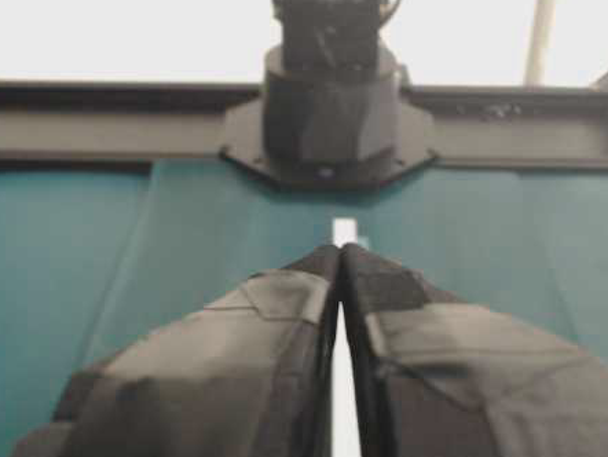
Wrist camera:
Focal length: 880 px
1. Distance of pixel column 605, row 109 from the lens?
about 86.1 cm
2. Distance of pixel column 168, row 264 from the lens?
about 62.2 cm
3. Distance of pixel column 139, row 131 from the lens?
about 82.0 cm
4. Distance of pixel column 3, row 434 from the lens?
about 48.1 cm
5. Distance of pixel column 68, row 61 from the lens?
about 108.1 cm
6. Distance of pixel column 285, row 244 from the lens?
about 64.5 cm
